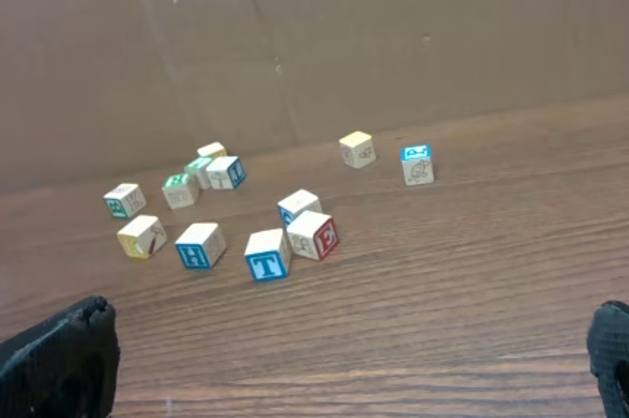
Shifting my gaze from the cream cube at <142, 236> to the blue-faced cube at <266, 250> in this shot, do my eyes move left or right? right
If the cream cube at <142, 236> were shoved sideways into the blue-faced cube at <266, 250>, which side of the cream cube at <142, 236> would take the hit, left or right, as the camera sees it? right
